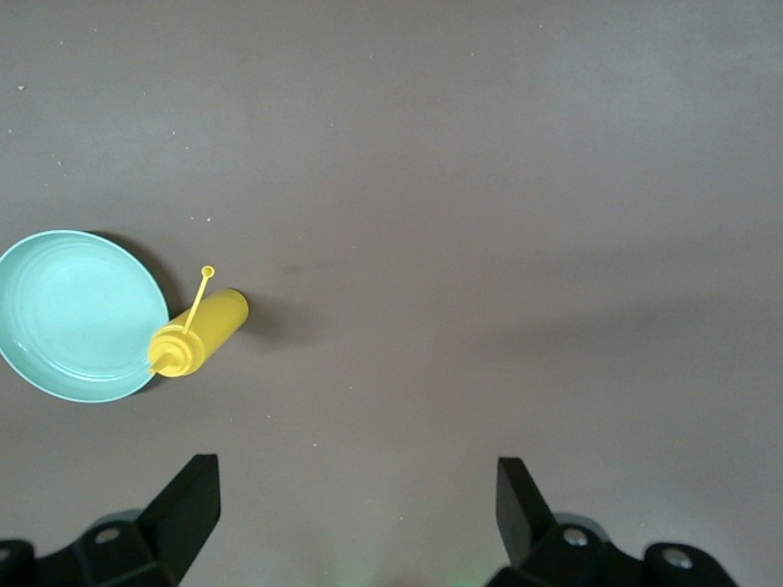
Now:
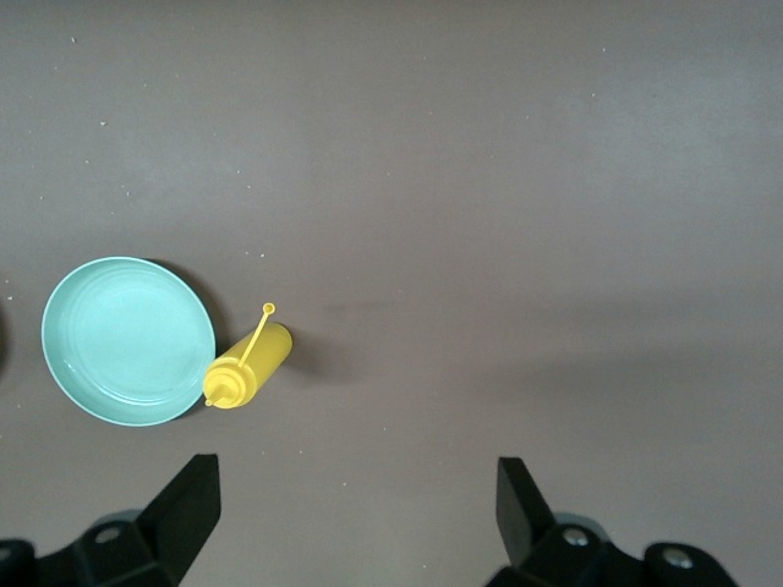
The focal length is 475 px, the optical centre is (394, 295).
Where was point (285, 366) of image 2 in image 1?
[243, 331]
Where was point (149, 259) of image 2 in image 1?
[90, 231]
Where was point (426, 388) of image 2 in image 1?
[388, 344]
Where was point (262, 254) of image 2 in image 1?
[208, 218]
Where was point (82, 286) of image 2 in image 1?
[23, 264]
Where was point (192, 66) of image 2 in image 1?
[111, 18]
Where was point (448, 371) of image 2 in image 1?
[409, 325]
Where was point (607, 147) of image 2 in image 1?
[558, 82]
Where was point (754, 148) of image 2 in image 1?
[710, 74]
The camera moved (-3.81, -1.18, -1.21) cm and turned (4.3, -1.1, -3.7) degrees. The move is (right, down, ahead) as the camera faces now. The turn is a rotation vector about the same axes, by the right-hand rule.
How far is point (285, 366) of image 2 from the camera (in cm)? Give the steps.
Match in image 1: (243, 331)
Lens distortion: small
Corrected for the turn = (243, 331) rotated by (-4.3, 1.1, 3.7) degrees = (249, 357)
Disparity in x = 249 - 285 = -36 px
Pixels from centre = 249 - 394 = -145 px
Depth = (focal length * move right - pixels from centre * move ahead) / disparity = (475 * (-3.81) - (-145) * (-1.21)) / (-36) = (-1809.75 - 175.45) / (-36) = -1985.2 / (-36) = 55.1 cm
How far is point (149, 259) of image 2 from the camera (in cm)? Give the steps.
Match in image 1: (90, 231)
Lens distortion: small
Corrected for the turn = (90, 231) rotated by (-4.3, 1.1, 3.7) degrees = (109, 249)
Disparity in x = 109 - 149 = -40 px
Pixels from centre = 109 - 394 = -285 px
Depth = (focal length * move right - pixels from centre * move ahead) / disparity = (475 * (-3.81) - (-285) * (-1.21)) / (-40) = (-1809.75 - 344.85) / (-40) = -2154.6 / (-40) = 53.9 cm
